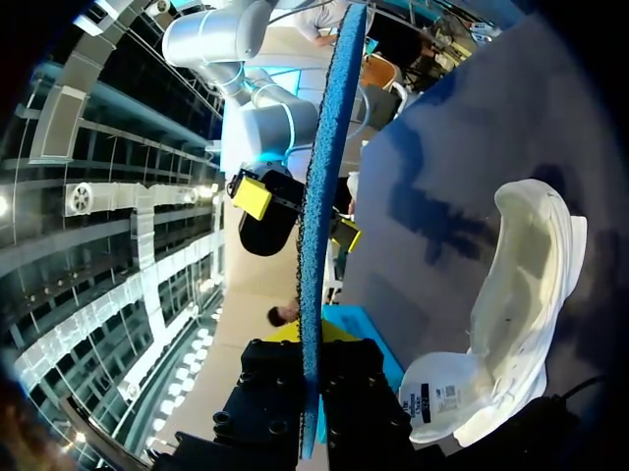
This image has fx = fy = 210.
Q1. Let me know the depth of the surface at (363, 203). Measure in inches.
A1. Looks like 32.9 in.

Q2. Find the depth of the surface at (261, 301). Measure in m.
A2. Roughly 2.593 m from the viewpoint.

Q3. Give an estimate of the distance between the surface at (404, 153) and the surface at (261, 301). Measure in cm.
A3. It comes to 251.9 cm.

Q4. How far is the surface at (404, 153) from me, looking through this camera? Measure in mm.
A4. 492 mm.

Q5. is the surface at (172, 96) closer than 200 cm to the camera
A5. no

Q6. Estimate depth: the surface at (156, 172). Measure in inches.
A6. Somewhere near 173.1 in.

